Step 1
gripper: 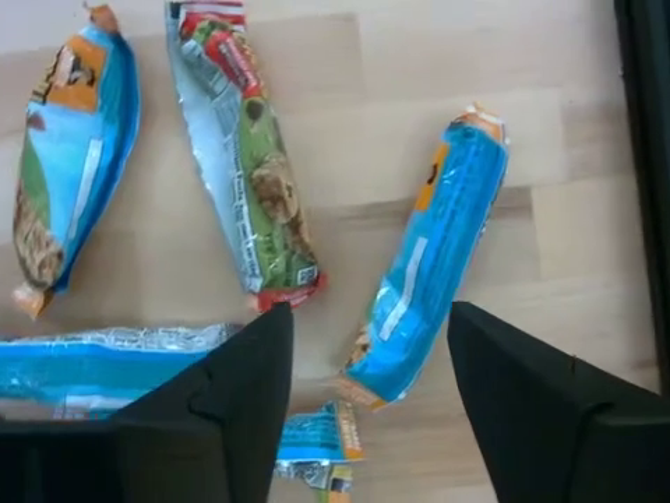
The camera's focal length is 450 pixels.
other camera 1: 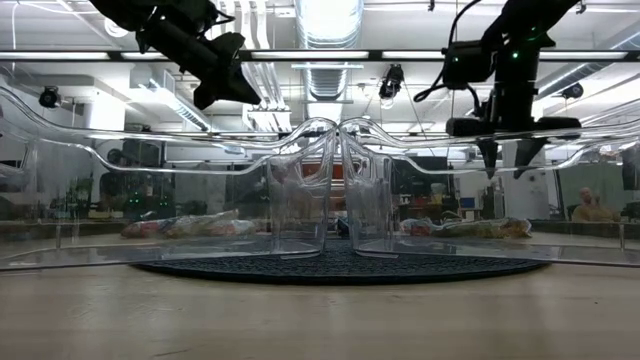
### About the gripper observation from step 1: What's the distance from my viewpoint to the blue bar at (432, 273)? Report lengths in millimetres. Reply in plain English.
Approximately 179 millimeters.

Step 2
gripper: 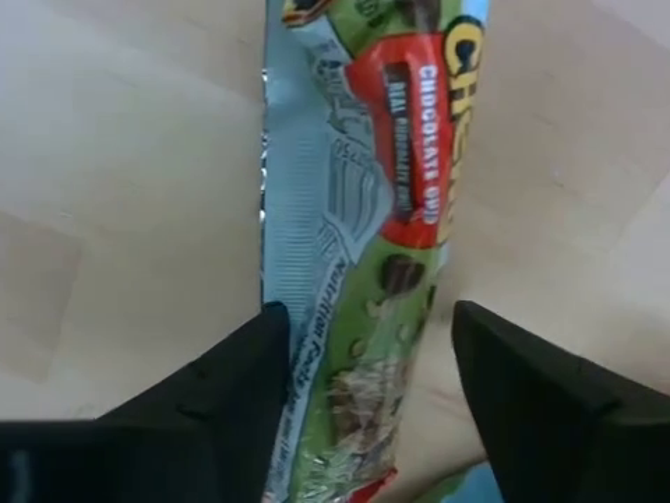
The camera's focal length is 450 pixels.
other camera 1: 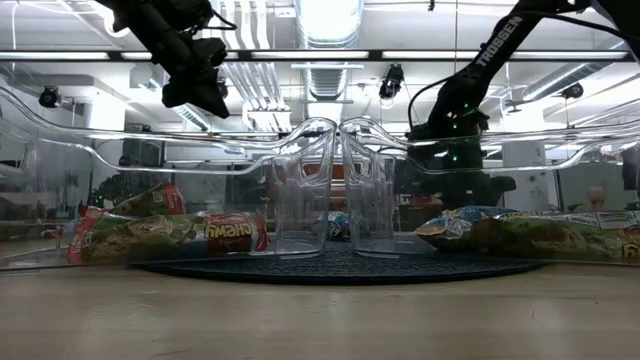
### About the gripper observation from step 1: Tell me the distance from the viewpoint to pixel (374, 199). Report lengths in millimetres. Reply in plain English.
It's about 202 millimeters away.

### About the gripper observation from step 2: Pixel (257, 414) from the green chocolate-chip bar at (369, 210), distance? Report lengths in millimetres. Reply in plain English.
Around 39 millimeters, point to point.

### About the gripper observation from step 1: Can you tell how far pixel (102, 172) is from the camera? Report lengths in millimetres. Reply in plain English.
193 millimeters, roughly.

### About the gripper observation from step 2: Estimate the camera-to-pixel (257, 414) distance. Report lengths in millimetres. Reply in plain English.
It's 76 millimeters away.

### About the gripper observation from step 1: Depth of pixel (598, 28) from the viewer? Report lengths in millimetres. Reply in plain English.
Roughly 198 millimeters.

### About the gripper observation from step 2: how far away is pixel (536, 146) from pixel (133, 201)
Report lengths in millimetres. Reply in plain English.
I'd say 86 millimeters.

